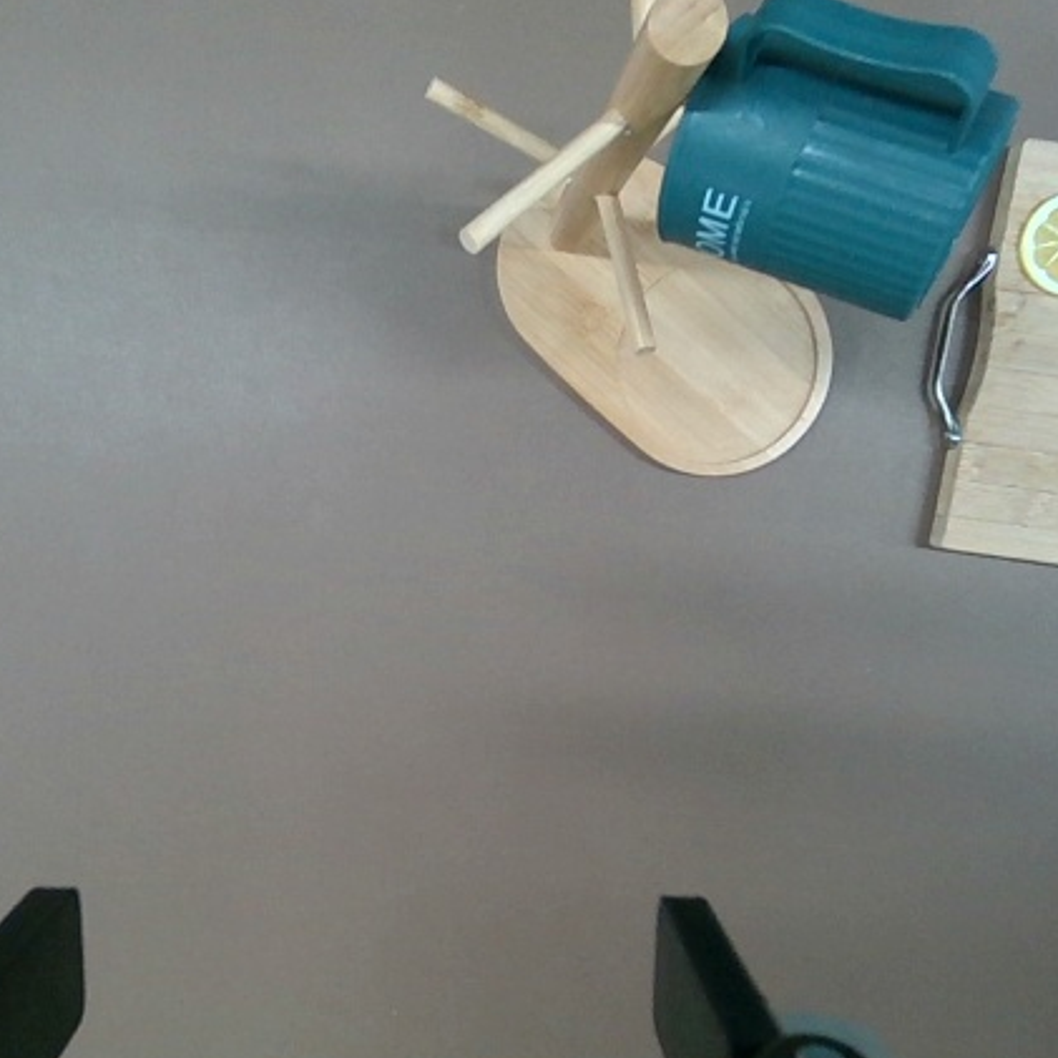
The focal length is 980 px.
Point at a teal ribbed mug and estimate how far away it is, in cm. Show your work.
Pixel: (845, 131)
Endpoints: (695, 93), (981, 190)
Span in pixels = √((981 − 695)² + (190 − 93)²) = 302 px
True span ≈ 9.6 cm
Depth = focal length × true span ÷ span in pixels = 980 × 9.6 ÷ 302 = 31.2 cm
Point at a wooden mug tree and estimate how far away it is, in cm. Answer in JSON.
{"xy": [702, 358], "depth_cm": 58.2}
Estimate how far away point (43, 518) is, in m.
0.604
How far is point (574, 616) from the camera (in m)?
0.609
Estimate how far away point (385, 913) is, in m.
0.636
